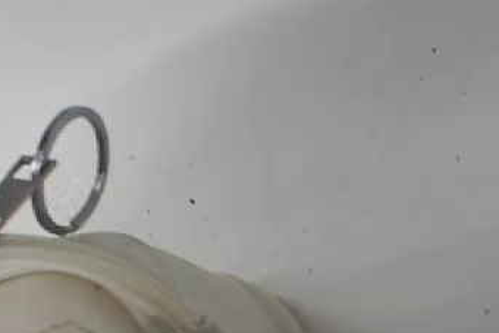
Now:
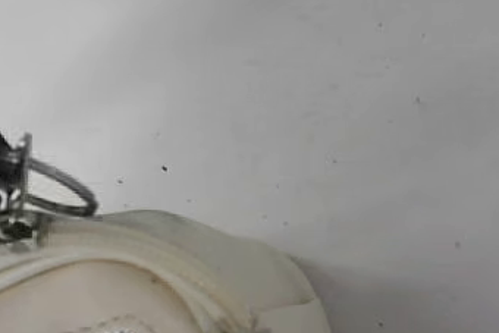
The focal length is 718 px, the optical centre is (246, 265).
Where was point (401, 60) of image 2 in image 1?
[444, 115]
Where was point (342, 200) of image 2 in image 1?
[370, 252]
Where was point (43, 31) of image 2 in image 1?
[88, 55]
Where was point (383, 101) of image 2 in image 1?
[422, 155]
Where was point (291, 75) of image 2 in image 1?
[330, 120]
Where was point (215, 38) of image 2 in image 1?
[256, 77]
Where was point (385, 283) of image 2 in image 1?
out of view
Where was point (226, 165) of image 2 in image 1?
[255, 204]
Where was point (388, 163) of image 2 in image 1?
[421, 219]
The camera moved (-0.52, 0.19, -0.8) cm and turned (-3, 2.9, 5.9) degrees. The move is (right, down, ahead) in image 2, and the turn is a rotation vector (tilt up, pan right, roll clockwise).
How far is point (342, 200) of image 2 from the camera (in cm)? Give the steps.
Match in image 1: (370, 252)
Lens distortion: small
Corrected for the turn = (370, 252) rotated by (3, -2.9, -5.9) degrees = (329, 204)
Parallax in x = 329 − 342 = -13 px
Pixels from centre = 329 − 246 = 83 px
Depth = (focal length × move right − pixels from centre × move ahead) / parallax = (718 × (-0.52) − 83 × (-0.8)) / (-13) = (-373.36 − (-66.4)) / (-13) = -306.96 / (-13) = 23.6 cm
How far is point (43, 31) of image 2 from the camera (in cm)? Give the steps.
Match in image 1: (88, 55)
Lens distortion: small
Corrected for the turn = (88, 55) rotated by (3, -2.9, -5.9) degrees = (23, 30)
Parallax in x = 23 − 43 = -20 px
Pixels from centre = 23 − 246 = -223 px
Depth = (focal length × move right − pixels from centre × move ahead) / parallax = (718 × (-0.52) − (-223) × (-0.8)) / (-20) = (-373.36 − 178.4) / (-20) = -551.76 / (-20) = 27.6 cm
